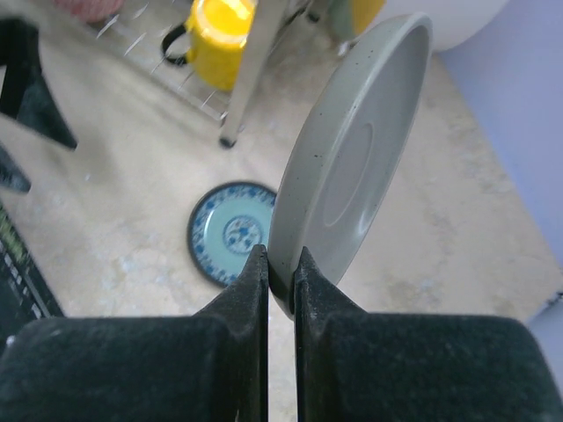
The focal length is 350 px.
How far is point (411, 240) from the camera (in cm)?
54.6
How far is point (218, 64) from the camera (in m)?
0.398
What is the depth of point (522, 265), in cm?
59.5
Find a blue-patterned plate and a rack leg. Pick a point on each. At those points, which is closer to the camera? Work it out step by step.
Blue-patterned plate: at (231, 217), depth ≈ 47.6 cm
Rack leg: at (251, 65), depth ≈ 30.6 cm
Depths: 30.6 < 47.6
Closer: rack leg
